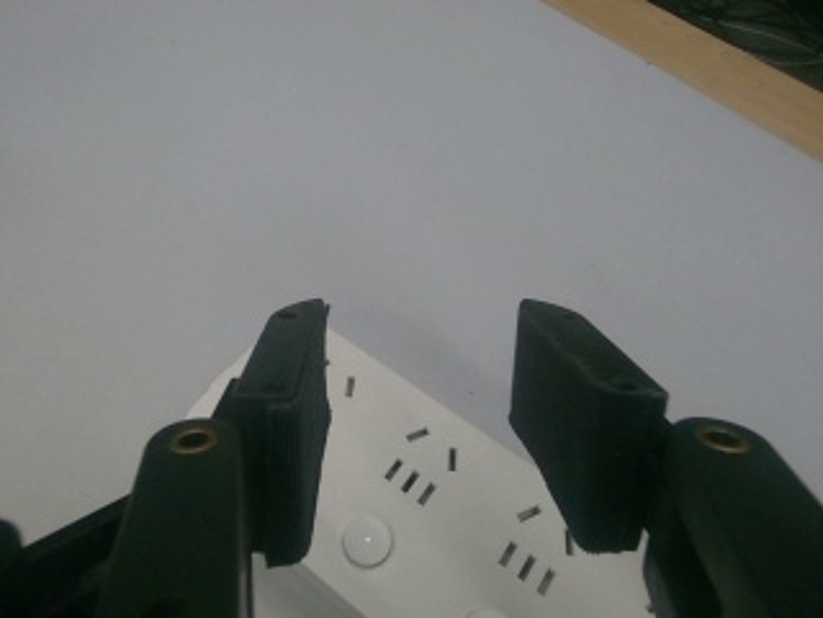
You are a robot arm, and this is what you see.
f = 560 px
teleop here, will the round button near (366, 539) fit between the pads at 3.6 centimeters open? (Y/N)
Y
